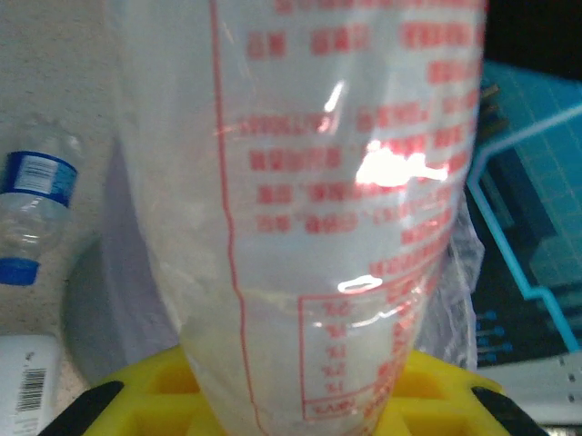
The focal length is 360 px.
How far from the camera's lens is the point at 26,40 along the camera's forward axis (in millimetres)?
399

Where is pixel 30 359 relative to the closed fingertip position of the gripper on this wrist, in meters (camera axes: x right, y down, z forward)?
(-0.189, 0.068, 0.160)

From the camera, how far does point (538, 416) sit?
362 millimetres

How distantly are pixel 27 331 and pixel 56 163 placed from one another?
152mm

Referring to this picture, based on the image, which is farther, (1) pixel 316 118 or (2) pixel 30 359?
(2) pixel 30 359

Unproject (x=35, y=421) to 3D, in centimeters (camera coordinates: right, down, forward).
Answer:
(-17.7, 14.2, 24.4)

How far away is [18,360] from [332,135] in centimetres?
30.4

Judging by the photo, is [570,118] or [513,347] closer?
[570,118]

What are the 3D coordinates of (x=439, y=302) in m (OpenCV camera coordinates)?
(0.121, 0.069, 0.286)

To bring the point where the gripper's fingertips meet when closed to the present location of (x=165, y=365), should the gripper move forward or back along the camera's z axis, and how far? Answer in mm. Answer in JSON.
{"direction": "back", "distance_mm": 24}

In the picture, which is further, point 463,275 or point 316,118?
point 463,275

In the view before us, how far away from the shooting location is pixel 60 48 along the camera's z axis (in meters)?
0.423

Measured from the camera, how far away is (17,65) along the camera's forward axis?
15.08 inches

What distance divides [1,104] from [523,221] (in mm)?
767

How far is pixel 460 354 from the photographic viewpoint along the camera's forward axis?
0.835ft

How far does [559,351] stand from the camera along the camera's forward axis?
639 mm

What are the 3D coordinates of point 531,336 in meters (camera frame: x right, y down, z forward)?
(0.458, 0.227, 0.667)

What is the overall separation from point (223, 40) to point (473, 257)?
305 millimetres

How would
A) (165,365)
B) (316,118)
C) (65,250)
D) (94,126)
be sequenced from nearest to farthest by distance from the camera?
(316,118), (165,365), (65,250), (94,126)

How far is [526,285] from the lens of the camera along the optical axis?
0.648m

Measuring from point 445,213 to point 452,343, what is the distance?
0.793 feet

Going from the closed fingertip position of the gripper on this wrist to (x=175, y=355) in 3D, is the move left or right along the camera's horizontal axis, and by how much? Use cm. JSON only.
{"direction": "left", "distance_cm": 2.5}

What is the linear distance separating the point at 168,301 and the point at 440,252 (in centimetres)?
4.8

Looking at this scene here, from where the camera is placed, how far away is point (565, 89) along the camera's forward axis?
53.6 cm

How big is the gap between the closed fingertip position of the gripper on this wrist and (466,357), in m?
0.215

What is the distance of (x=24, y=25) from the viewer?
15.87 inches

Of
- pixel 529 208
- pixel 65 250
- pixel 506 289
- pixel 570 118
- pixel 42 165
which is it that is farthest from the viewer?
pixel 506 289
